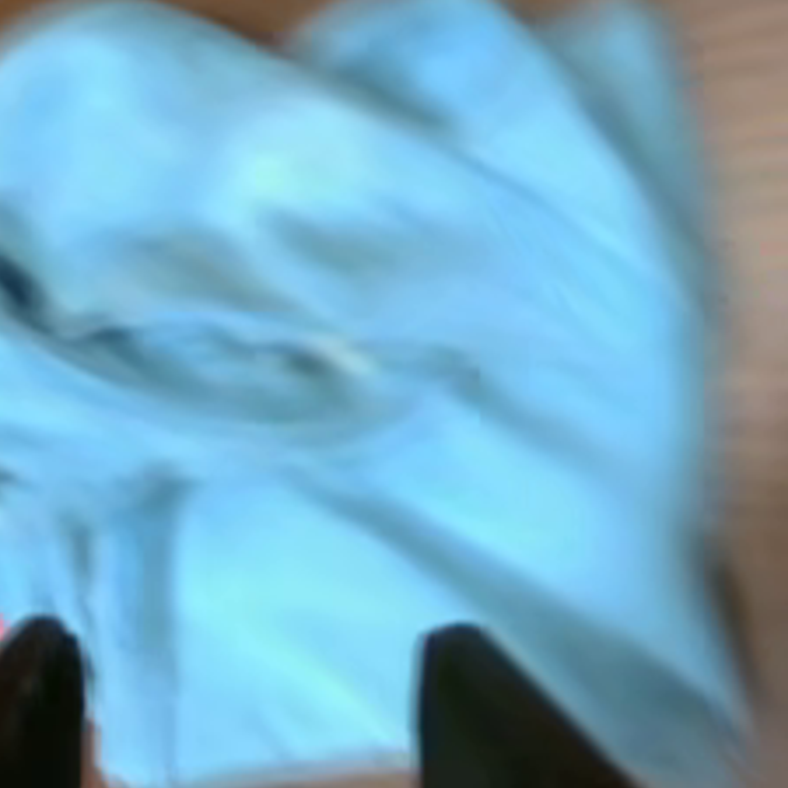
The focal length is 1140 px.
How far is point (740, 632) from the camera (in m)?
0.296
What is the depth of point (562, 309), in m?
0.302
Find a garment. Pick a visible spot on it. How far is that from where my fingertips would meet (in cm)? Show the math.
Where the fingertips would meet: at (242, 681), depth ≈ 9.5 cm
Garment: at (250, 397), depth ≈ 32.0 cm
Forward = object depth - fingertip depth = 32.0 - 9.5 = 22.5 cm
Right of the fingertips ≈ 0.2 cm
Down from the fingertips ≈ 0.3 cm
Straight-line distance = sqrt(forward^2 + right^2 + down^2) = sqrt(22.5^2 + 0.2^2 + 0.3^2) = 22.5 cm
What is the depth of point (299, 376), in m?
0.319
